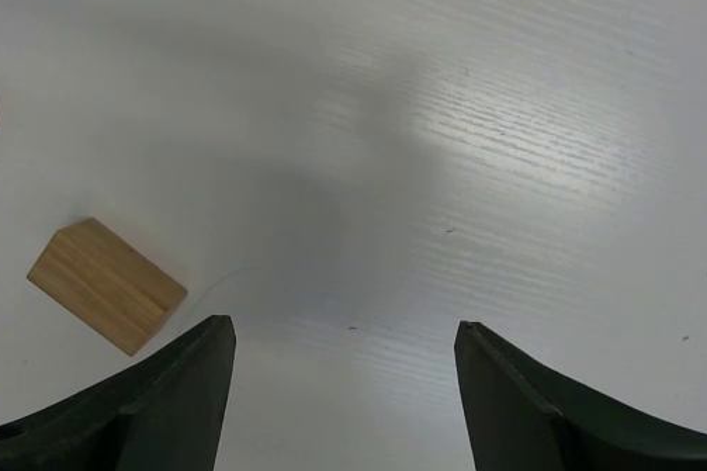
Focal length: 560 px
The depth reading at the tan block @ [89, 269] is 10 inches.
